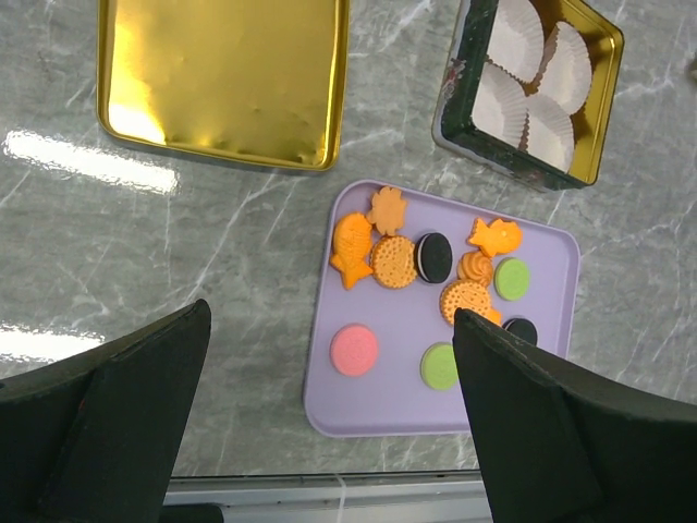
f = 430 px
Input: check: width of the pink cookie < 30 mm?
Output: No
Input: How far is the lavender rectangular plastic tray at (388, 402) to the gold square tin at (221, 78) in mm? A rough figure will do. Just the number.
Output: 306
